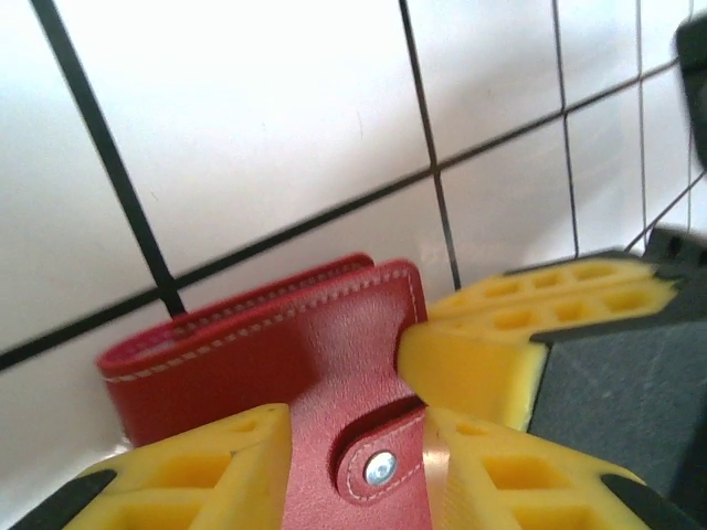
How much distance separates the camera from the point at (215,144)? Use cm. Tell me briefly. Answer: The camera is separated from the point at (215,144) by 10.6 cm.
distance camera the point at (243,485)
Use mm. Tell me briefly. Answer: The camera is separated from the point at (243,485) by 61 mm.
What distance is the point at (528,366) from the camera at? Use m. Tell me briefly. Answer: Measured from the camera, the point at (528,366) is 0.090 m away.
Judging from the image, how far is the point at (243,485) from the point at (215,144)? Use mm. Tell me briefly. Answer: Going straight from the point at (243,485) to the point at (215,144) covers 78 mm.
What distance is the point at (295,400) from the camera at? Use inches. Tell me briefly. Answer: Relative to the camera, the point at (295,400) sits at a depth of 4.2 in.
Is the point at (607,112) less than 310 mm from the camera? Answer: Yes.
